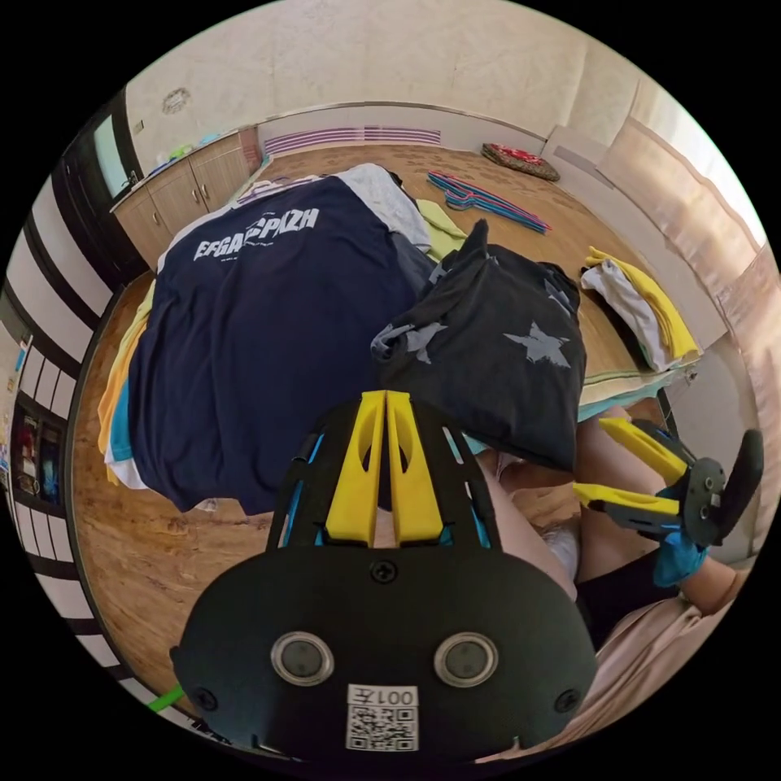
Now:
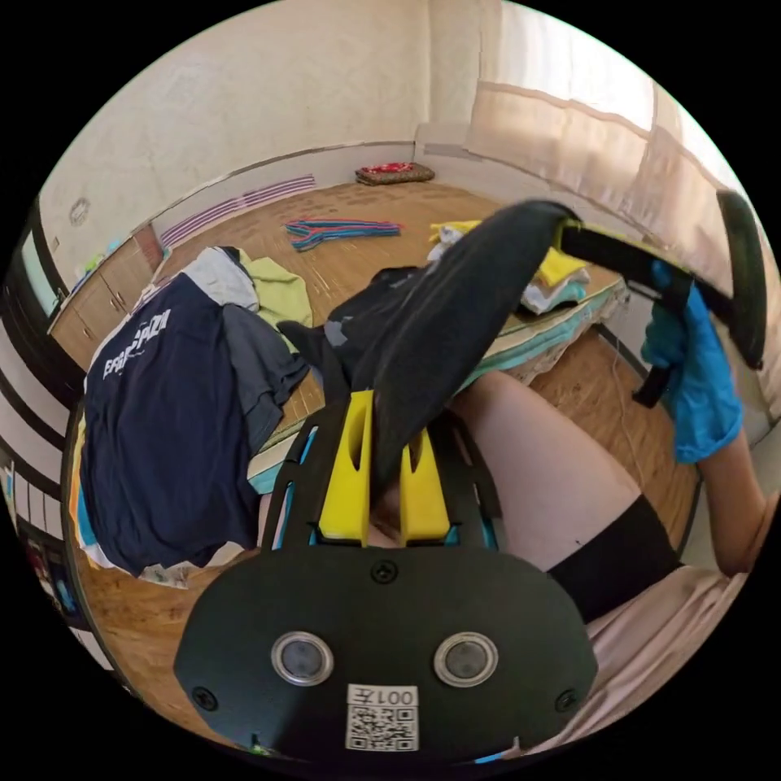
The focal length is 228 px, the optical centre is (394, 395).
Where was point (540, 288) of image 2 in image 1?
[665, 353]
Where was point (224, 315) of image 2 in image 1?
[395, 243]
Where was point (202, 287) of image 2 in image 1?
[366, 202]
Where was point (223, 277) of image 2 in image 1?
[389, 201]
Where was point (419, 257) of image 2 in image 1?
[567, 268]
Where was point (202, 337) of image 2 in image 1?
[375, 256]
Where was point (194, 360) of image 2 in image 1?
[367, 279]
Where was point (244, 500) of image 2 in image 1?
hidden
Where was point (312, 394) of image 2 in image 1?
hidden
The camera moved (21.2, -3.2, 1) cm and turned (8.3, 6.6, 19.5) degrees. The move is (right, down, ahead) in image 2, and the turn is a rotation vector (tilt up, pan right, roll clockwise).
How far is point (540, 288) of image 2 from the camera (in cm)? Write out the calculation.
Same point in image 1: (665, 353)
Lens distortion: too large to triangulate
Depth by eye ~ 32.2 cm
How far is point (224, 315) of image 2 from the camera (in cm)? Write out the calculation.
Same point in image 1: (395, 243)
Lens distortion: too large to triangulate
Depth by eye ~ 35.6 cm
